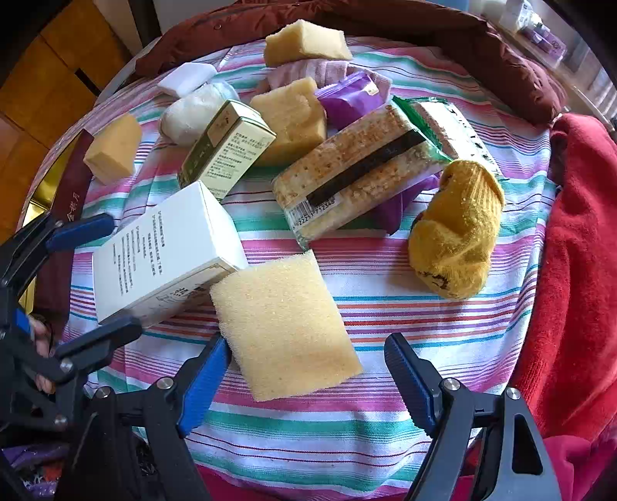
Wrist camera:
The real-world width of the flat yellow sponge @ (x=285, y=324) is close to 5 cm.
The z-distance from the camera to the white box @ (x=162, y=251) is 10 cm.
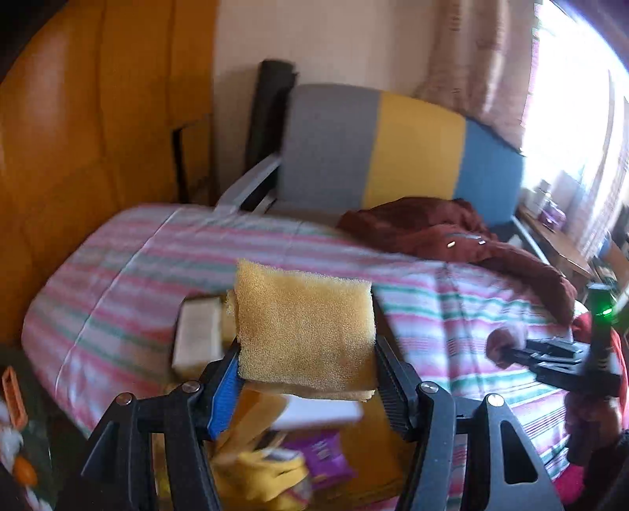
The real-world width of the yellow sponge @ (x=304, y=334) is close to 7 cm.
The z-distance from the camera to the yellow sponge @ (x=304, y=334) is 11 cm.
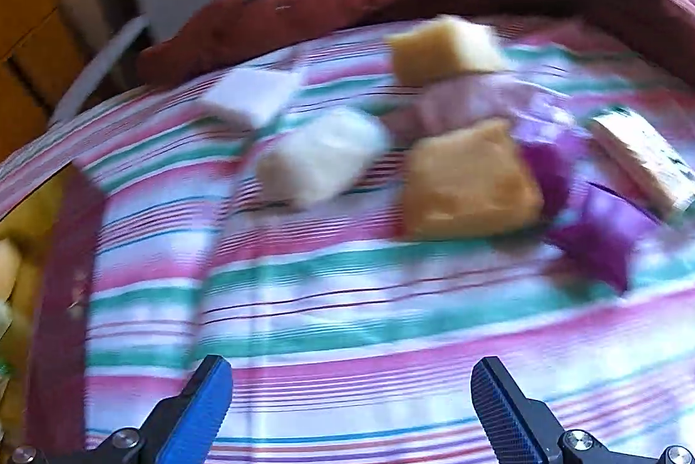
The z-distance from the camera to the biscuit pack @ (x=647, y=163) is 20 cm.
